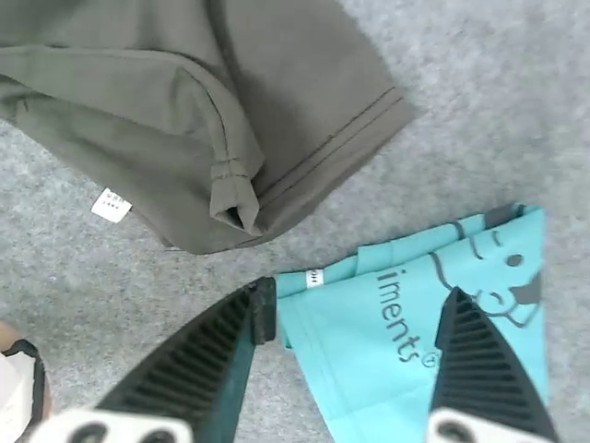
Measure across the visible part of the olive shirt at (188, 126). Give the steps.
Real size ~ 20.1 cm
Edges: (17, 126), (403, 126)
Size in the image = 403 - 17 = 386 px
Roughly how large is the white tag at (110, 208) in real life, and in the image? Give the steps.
Real size ~ 1.5 cm
Edges: (104, 218), (119, 196)
Size in the image = sqrt((119 - 104)**2 + (218 - 196)**2) = 27 px
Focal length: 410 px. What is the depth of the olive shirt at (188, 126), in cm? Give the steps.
Distance from the camera = focal length * real size / size in the image = 410 * 20.1 / 386 = 21.3 cm
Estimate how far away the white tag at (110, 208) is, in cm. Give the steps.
Distance from the camera = focal length * real size / size in the image = 410 * 1.5 / 27 = 22.8 cm
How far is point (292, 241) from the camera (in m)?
0.251
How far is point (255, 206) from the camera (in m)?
0.218
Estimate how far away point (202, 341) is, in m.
0.099
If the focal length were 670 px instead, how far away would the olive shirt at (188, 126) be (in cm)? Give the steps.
Distance from the camera = focal length * real size / size in the image = 670 * 20.1 / 386 = 34.9 cm
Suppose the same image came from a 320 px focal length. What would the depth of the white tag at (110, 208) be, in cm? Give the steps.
Distance from the camera = focal length * real size / size in the image = 320 * 1.5 / 27 = 17.8 cm
